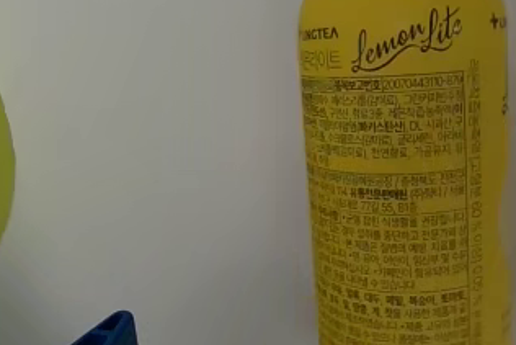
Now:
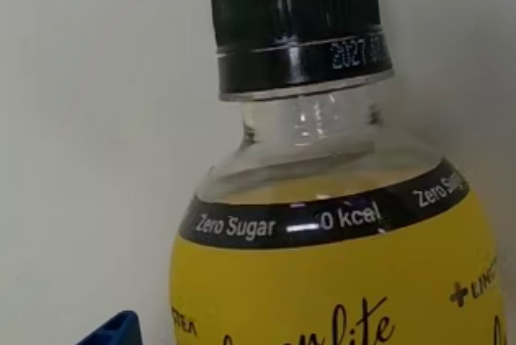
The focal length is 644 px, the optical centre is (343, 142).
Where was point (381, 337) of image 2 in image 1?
[455, 31]
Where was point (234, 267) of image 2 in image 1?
out of view
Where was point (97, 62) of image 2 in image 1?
out of view
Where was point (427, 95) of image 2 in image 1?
out of view
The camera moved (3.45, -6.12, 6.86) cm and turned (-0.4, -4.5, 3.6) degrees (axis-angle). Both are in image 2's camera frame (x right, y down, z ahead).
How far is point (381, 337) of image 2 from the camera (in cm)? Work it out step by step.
Match in image 1: (455, 31)
Lens distortion: small
With the camera's turn undone = (455, 31) rotated by (0.4, 4.5, -3.6) degrees = (501, 16)
Shift in y = 16 - 337 = -321 px
Pixels from centre = 16 - 142 = -126 px
Depth = (focal length · move down - pixels from centre · move ahead) / shift = (644 · (-6.12) - (-126) · 6.86) / (-321) = (-3941.28 - (-864.36)) / (-321) = -3076.92 / (-321) = 9.6 cm
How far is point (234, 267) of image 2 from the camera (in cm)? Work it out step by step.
Match in image 1: out of view, so can't triangulate
Depth by eye ≈ 10.0 cm
